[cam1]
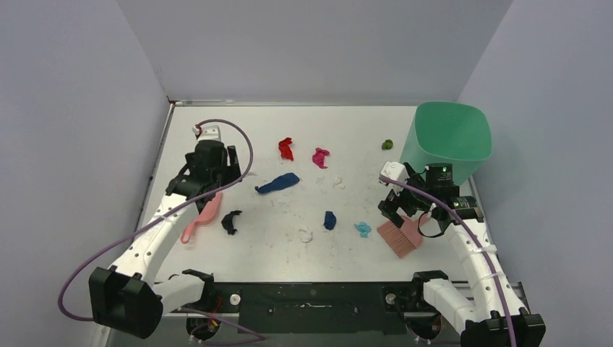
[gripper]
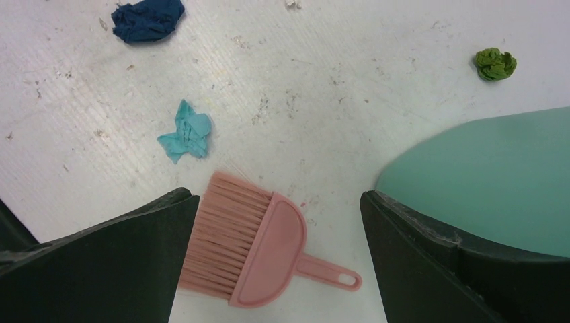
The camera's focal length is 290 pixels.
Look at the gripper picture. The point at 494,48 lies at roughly 32.5 cm from the camera.
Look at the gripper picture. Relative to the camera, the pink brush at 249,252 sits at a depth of 29.3 cm.
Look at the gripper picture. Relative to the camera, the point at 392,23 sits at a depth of 31.7 cm.
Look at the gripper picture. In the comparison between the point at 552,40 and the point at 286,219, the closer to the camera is the point at 286,219.
